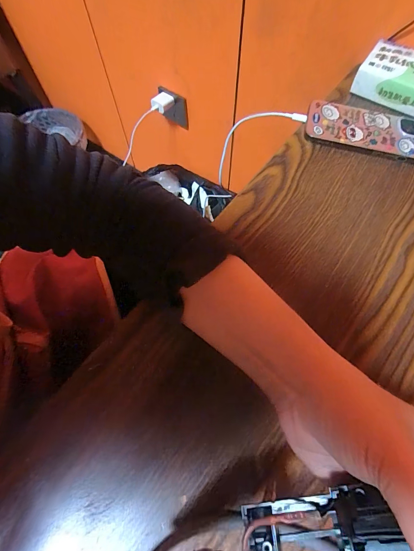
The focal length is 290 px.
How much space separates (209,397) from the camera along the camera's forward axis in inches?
8.91

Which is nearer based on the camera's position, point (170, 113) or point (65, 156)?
point (65, 156)

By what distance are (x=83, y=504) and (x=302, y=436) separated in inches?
5.79

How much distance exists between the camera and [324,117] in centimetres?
31.2

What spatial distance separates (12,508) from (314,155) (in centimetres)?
37.5

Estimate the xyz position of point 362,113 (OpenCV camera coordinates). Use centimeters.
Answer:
(18.3, -19.1, 31.3)

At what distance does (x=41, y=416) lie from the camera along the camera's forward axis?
0.23 meters

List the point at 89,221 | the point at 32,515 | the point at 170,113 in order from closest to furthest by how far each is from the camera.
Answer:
the point at 32,515 → the point at 89,221 → the point at 170,113

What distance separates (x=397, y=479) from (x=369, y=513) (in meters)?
0.02

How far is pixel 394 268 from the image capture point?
0.836ft

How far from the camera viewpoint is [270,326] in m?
0.18

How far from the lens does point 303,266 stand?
0.26m

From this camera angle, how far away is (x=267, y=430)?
213 millimetres

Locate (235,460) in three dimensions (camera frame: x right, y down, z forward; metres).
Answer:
(0.021, 0.121, 0.209)

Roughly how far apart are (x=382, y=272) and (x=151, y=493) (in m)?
0.24

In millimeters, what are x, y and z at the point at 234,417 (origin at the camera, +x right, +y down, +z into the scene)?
(21, 99, 219)

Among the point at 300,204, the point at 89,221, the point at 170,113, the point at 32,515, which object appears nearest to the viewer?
the point at 32,515

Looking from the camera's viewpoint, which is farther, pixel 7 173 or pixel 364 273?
pixel 364 273

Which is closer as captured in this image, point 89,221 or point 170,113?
point 89,221

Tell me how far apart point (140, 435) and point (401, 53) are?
47.3cm

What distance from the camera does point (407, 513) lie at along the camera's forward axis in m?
0.11

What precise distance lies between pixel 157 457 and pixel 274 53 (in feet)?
1.67

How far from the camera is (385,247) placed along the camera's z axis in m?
0.26
